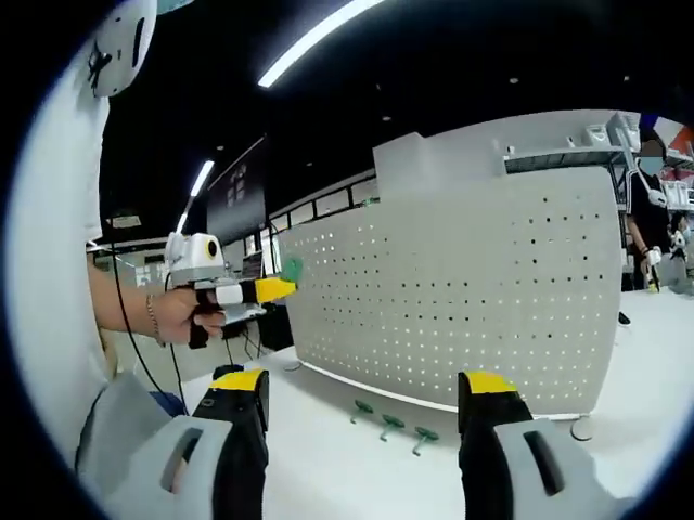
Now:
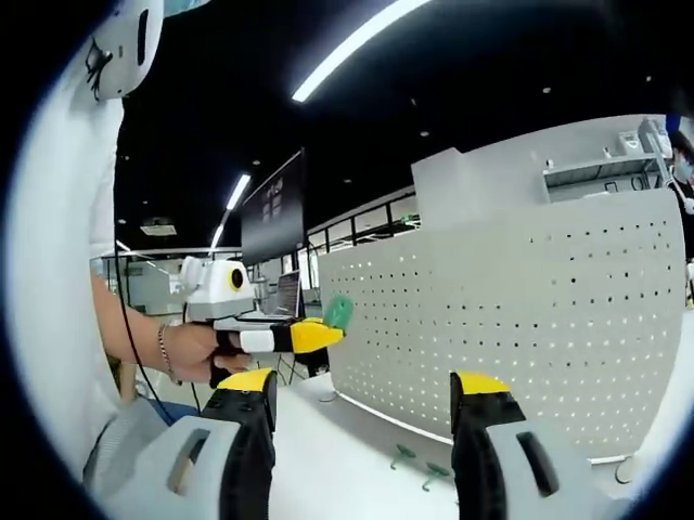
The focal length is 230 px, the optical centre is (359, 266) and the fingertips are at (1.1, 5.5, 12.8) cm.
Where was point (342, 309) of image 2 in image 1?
[294, 266]
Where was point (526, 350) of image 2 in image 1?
[478, 323]
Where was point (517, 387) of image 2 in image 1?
[471, 358]
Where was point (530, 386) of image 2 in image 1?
[483, 356]
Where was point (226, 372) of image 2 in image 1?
[202, 330]
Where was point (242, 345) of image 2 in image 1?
[217, 299]
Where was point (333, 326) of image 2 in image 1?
[288, 280]
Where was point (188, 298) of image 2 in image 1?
[171, 268]
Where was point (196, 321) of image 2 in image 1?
[180, 285]
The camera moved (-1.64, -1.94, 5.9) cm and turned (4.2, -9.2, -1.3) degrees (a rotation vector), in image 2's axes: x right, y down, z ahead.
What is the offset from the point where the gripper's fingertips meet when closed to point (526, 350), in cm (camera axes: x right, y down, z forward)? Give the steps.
In image 1: (478, 323)
Lens distortion: too large to triangulate
Estimated depth ≈ 22.0 cm
Right of the camera ≈ 21.2 cm
Down from the camera ≈ 10.7 cm
Offset = (right, down, depth) − fingertips = (21.2, 10.7, 22.0) − (1.1, 5.5, 12.8) = (20.1, 5.2, 9.2) cm
If I closed now, would that point be between the fingertips? no
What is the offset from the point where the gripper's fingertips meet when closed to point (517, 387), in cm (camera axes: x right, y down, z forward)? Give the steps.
In image 1: (471, 358)
Lens distortion: too large to triangulate
Estimated depth ≈ 22.2 cm
Right of the camera ≈ 21.3 cm
Down from the camera ≈ 16.3 cm
Offset = (right, down, depth) − fingertips = (21.3, 16.3, 22.2) − (1.1, 5.5, 12.8) = (20.2, 10.8, 9.4) cm
If I closed now, would that point be between the fingertips? no
